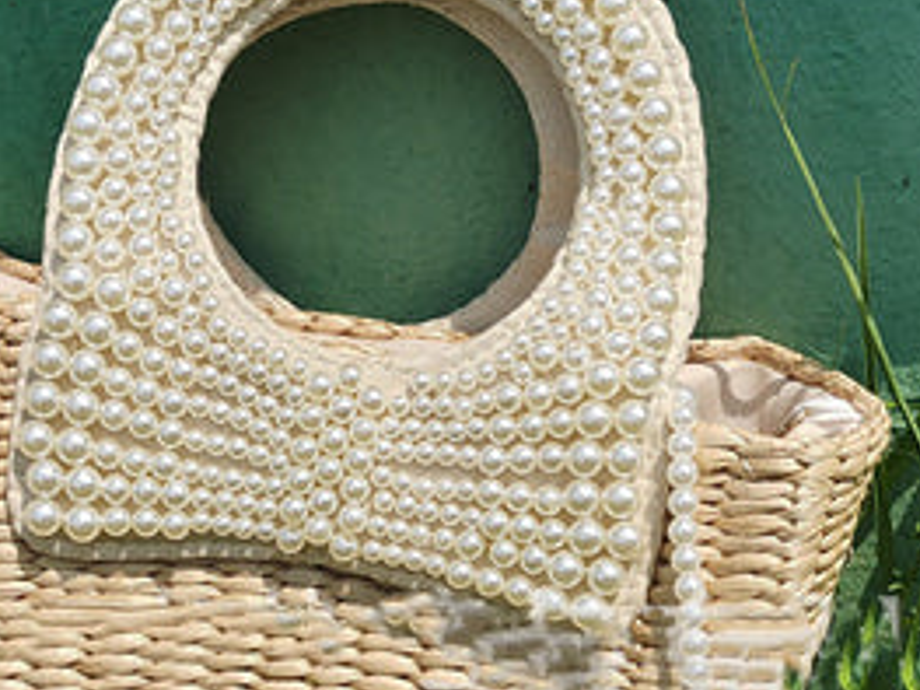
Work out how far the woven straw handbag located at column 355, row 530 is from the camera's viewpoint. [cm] about 64.7cm
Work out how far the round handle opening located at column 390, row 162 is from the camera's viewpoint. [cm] about 68.7cm
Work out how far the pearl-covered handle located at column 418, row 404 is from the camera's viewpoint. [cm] about 64.2cm
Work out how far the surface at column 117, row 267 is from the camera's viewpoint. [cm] about 63.9cm
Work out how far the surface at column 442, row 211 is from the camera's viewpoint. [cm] about 69.1cm
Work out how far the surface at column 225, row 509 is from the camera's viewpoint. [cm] about 65.3cm
